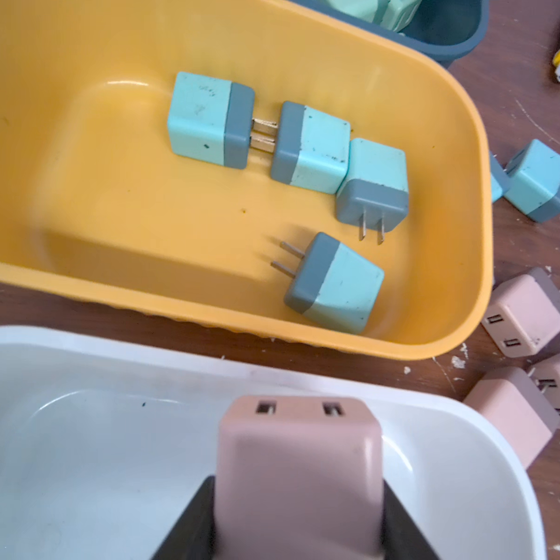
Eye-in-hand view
Distance check: which is farther from the gripper's fingertips, the teal-blue plug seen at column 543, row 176 or the yellow box seen at column 39, row 183? The teal-blue plug.
Based on the image, should the gripper go left or right to retreat from the pale blue block seen at column 201, row 94? Right.
To line up with the dark teal bin seen at column 444, row 31, should the gripper sidestep left or right? Right.
Which way, up or down in the image, would the pale blue block seen at column 201, row 94 have to slide to end up at the yellow box seen at column 39, row 183? Down.
In this photo, which way must the yellow box seen at column 39, row 183 travel vertically to reach the dark teal bin seen at column 444, row 31: up or down? Up.
